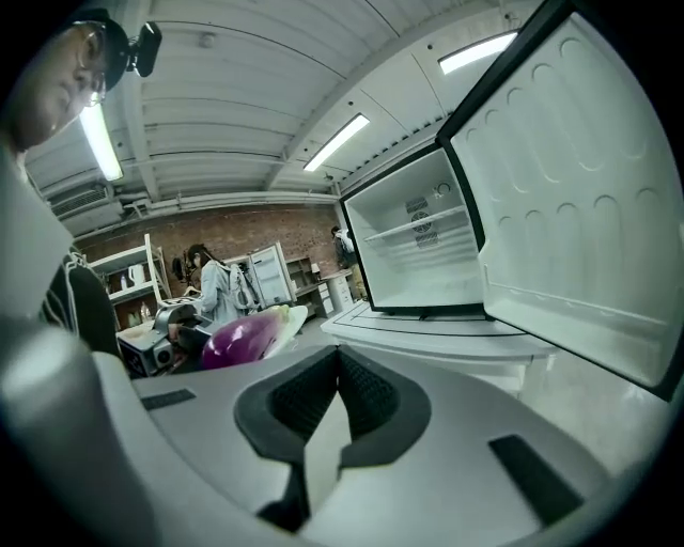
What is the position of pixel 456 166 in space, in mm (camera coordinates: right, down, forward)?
(263, -229, 277)

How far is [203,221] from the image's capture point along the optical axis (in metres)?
2.21

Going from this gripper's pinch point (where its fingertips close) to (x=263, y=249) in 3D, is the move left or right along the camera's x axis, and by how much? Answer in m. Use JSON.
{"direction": "left", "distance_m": 1.019}

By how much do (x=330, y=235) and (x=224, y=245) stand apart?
2448 millimetres

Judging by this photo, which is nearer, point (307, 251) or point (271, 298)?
point (271, 298)

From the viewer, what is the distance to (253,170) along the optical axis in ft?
7.85

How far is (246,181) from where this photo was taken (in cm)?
259.9

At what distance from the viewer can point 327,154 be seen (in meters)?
2.06

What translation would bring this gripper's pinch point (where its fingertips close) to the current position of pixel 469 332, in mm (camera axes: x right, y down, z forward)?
(346, 114, 230)

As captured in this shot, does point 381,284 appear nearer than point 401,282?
Yes

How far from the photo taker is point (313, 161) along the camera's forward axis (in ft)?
7.08

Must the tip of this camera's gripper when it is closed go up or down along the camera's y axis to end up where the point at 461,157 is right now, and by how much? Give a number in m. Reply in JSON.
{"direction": "up", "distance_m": 0.290}

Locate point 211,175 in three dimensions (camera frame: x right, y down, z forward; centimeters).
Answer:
(-208.5, -151.5, 200.7)

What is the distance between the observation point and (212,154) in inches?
61.40

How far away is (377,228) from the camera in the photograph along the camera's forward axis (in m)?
0.70

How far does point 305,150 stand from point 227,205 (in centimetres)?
163.3

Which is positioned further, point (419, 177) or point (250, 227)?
point (250, 227)

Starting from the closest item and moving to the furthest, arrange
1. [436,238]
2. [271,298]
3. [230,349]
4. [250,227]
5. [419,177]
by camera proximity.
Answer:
[230,349]
[419,177]
[436,238]
[271,298]
[250,227]

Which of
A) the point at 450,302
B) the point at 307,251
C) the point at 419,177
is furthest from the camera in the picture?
the point at 307,251

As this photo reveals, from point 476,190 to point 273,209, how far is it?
3.49m

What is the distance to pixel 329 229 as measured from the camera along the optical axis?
411.1 cm

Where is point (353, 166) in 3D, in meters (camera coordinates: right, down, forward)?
(0.323, -2.327, 3.306)

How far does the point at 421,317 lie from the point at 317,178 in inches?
148.05

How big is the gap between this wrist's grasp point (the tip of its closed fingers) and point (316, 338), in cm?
250.2

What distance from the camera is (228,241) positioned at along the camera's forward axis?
8.113ft

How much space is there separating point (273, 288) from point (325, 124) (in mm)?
2479

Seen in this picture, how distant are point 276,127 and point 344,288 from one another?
3.04 meters
